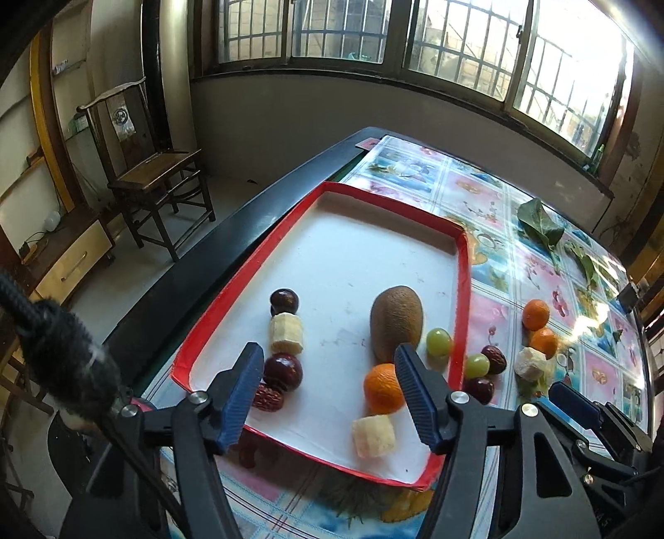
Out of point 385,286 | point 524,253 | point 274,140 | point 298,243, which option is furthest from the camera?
point 274,140

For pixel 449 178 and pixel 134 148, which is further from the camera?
pixel 134 148

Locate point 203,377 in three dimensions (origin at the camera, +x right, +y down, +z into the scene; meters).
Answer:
(-0.098, 0.075, 0.172)

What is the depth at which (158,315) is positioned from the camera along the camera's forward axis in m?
0.203

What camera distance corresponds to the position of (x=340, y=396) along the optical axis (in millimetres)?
177

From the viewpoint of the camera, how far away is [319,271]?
0.830 ft

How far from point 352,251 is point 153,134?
1531mm

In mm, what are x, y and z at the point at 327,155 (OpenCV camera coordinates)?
(-3, -231, 435)

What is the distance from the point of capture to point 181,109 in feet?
3.737

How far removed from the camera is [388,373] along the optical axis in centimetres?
15.7

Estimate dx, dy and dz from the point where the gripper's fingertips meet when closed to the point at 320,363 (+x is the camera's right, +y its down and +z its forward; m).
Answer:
(-0.007, 0.030, 0.062)

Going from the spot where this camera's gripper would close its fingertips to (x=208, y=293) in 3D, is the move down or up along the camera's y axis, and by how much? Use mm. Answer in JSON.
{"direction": "up", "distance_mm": 22}

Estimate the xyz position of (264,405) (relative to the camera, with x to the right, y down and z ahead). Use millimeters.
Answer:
(-44, 85, 155)

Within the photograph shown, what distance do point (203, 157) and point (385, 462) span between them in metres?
2.074

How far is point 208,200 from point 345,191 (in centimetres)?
128.5

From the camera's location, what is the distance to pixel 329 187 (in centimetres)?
31.9

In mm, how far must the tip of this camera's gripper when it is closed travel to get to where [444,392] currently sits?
67

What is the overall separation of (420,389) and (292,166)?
1566 millimetres

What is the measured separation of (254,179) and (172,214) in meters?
0.616

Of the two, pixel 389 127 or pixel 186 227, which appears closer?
pixel 389 127

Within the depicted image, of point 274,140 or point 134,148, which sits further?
point 274,140

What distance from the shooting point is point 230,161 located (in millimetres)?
1568

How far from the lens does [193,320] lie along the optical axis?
0.209 meters

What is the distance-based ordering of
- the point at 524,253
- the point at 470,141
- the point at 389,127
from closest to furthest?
the point at 524,253
the point at 470,141
the point at 389,127

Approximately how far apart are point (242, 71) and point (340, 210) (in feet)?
4.819

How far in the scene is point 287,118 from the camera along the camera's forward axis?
121.9 centimetres

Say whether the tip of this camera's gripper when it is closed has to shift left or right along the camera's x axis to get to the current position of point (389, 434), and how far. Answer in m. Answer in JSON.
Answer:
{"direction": "right", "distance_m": 0.039}
